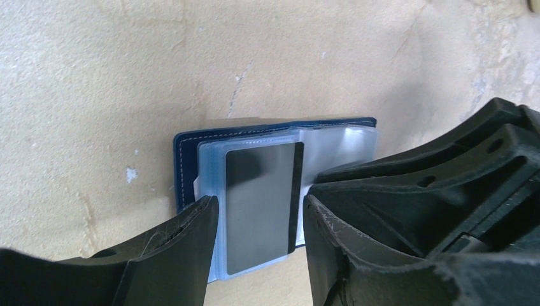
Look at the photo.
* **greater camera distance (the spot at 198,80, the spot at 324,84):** The spot at 324,84.
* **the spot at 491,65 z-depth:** 29.7 centimeters.
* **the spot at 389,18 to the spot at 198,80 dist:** 15.1 centimeters.
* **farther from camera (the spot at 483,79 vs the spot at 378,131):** The spot at 483,79.
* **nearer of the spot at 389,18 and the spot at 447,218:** The spot at 447,218.
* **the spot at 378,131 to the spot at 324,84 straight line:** 7.5 centimeters.
